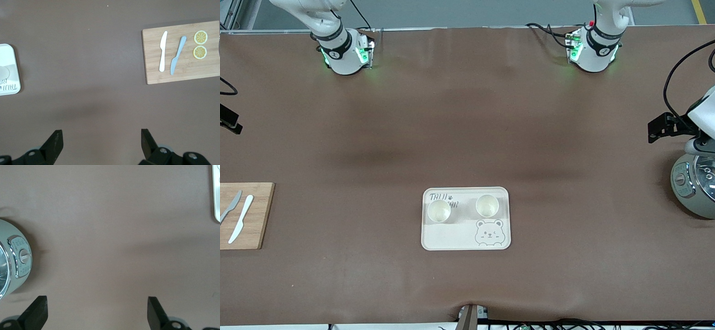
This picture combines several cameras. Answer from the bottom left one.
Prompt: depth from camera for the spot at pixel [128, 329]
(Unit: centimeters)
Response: Approximately 61.7 cm.

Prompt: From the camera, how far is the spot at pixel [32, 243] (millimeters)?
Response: Approximately 558 mm.

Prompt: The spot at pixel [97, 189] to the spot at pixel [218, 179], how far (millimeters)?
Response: Approximately 369 mm.

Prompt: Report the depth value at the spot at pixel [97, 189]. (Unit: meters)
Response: Approximately 0.520 m.

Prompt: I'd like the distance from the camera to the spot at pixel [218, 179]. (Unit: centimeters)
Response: Approximately 50.7 cm.

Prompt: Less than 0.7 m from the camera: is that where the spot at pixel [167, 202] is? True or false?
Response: True.

